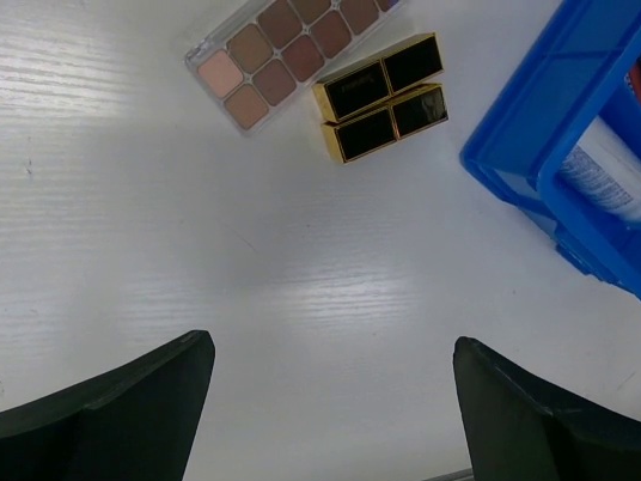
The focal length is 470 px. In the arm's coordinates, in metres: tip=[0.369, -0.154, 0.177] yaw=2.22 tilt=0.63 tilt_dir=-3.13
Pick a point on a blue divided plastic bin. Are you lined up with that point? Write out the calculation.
Blue divided plastic bin: pixel (568, 80)
Going straight down, the gripper lands at: (235, 226)
Gap right in the picture ~ 0.188 m
Gap up in the picture ~ 0.084 m
Picture right, in the arm's axes = (cos(yaw), sin(yaw)) = (cos(2.22), sin(2.22)) = (-0.605, 0.797)
Picture up, in the arm's axes = (-sin(yaw), cos(yaw)) = (-0.797, -0.605)
Move = gap right * picture right + gap up * picture up = 0.188 * (-0.605, 0.797) + 0.084 * (-0.797, -0.605) = (-0.181, 0.099) m
Target = tip + move = (0.369, -0.154) + (-0.181, 0.099) = (0.188, -0.055) m
Length of the move = sqrt((-0.181)**2 + 0.099**2) = 0.206 m
Lined up (within 0.02 m)? 0.206 >= 0.02, so no
